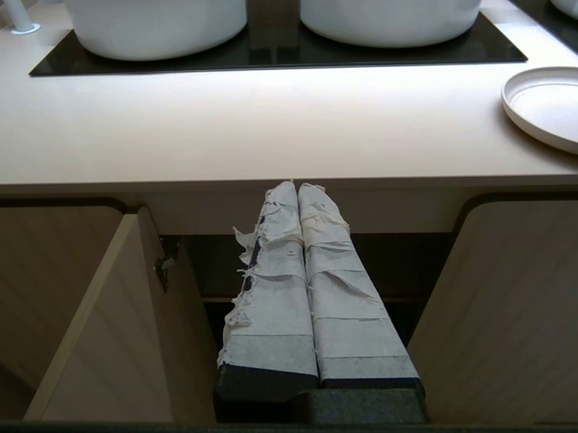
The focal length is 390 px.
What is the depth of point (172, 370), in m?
0.61
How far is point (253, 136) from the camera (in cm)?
49.7
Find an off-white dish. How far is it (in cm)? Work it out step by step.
Pixel: (128, 29)
Edges: (74, 30), (240, 30)
Size in the image = 240 - 74 = 166 px
Real size: about 27.9 cm
Distance = focal length * real size / size in the image = 390 * 27.9 / 166 = 65.5 cm
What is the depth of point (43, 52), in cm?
72.2
